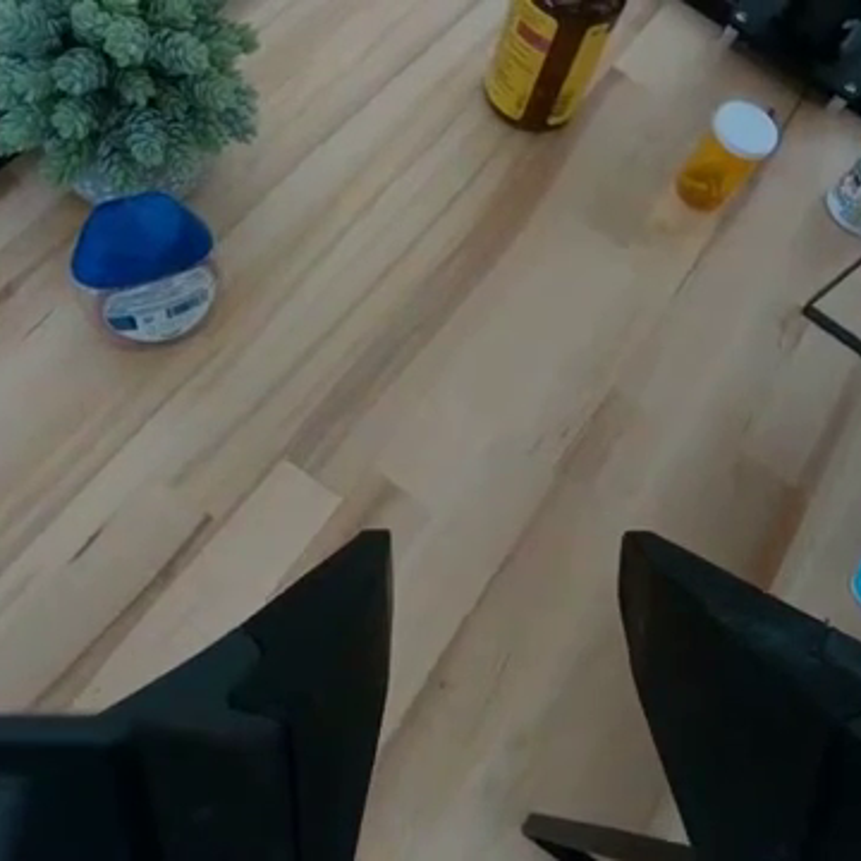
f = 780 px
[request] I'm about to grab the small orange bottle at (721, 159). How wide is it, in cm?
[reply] 4.3 centimeters
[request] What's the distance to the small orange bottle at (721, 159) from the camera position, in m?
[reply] 0.534 meters
